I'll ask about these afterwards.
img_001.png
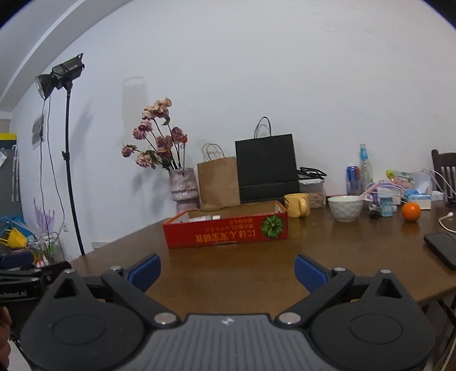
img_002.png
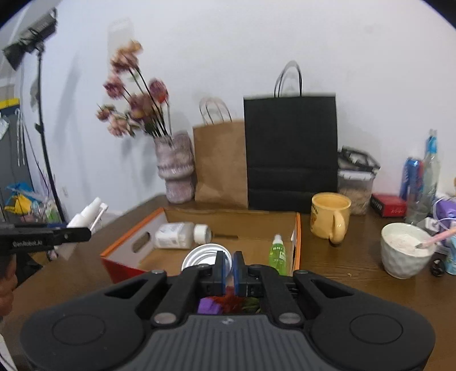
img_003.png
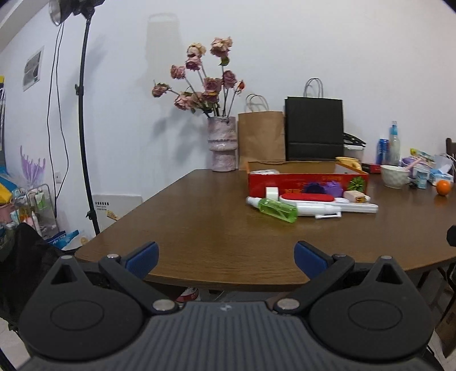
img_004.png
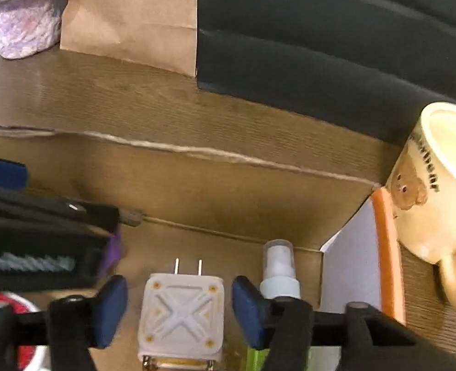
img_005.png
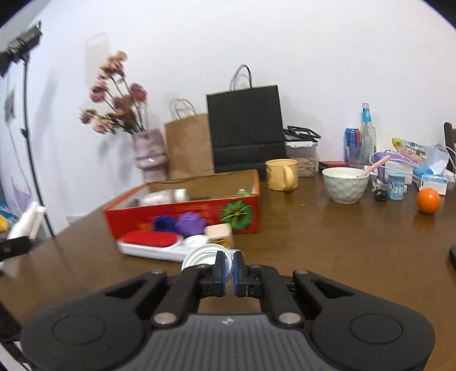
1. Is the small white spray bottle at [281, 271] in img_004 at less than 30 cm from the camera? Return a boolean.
True
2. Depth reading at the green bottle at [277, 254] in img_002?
36.5 cm.
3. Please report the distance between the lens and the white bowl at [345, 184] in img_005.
Around 41.1 cm.
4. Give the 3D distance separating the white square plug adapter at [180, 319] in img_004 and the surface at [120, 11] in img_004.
Around 33.5 cm, point to point.
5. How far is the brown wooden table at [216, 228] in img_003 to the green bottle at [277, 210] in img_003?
Around 12.4 cm, point to point.
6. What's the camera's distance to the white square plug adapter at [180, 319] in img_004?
It's roughly 12.4 cm from the lens.
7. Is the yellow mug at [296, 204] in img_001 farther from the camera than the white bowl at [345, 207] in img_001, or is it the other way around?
I think the yellow mug.
